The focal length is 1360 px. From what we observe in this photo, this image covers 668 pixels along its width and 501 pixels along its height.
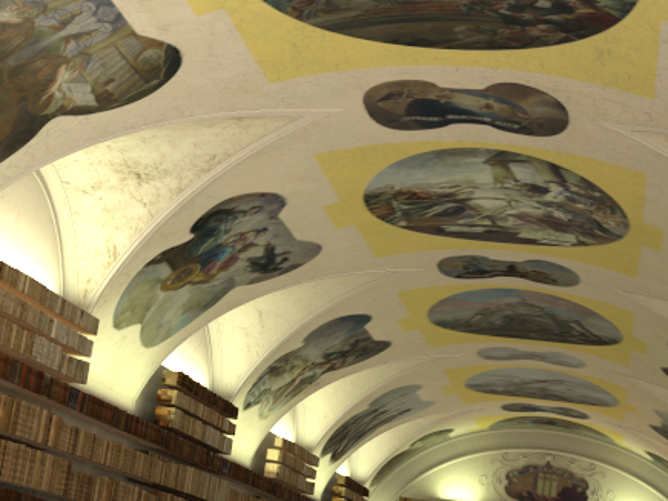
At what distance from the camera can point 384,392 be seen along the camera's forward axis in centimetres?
3368

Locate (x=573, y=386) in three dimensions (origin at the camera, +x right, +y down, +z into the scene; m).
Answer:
(5.86, 3.33, 34.34)

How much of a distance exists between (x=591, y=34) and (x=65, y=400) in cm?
835

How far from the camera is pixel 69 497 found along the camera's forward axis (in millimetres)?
18116

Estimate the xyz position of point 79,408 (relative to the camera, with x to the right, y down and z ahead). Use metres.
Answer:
(-3.43, 2.12, 18.18)

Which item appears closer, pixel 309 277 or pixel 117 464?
pixel 117 464

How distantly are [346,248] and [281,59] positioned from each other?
755cm

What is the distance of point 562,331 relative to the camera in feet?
92.4

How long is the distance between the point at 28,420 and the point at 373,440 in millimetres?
24910

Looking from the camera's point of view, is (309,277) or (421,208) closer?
(421,208)

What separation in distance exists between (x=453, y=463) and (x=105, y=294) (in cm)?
2555

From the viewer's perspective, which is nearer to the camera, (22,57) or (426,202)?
(22,57)

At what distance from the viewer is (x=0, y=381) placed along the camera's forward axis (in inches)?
637

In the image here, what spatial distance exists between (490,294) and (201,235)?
8062 millimetres

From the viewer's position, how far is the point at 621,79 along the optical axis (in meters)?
14.6

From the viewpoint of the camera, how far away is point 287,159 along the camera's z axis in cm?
1801

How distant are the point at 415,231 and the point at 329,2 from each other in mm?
8445

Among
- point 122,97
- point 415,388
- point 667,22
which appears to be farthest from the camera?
point 415,388

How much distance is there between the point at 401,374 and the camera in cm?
3249

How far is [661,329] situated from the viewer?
979 inches

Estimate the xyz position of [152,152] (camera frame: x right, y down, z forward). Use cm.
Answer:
(-235, -126, 1750)

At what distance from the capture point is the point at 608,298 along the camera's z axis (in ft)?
79.7

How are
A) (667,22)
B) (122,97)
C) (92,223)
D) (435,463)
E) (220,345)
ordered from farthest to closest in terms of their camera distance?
1. (435,463)
2. (220,345)
3. (92,223)
4. (122,97)
5. (667,22)
